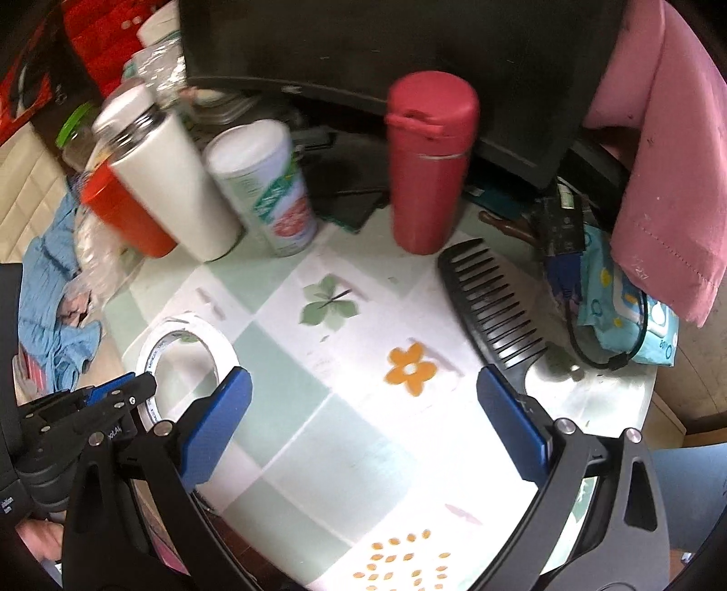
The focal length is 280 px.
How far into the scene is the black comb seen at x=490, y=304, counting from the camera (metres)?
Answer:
Approx. 0.231 m.
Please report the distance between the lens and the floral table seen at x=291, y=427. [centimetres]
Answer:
Approx. 20.5 cm.
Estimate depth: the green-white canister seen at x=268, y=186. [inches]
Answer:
Approx. 7.5 in.
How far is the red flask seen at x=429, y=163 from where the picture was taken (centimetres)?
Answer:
Approx. 15.8 cm.
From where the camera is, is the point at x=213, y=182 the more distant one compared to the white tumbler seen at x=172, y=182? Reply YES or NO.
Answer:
YES.
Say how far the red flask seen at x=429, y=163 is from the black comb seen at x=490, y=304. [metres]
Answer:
Approx. 0.136 m.
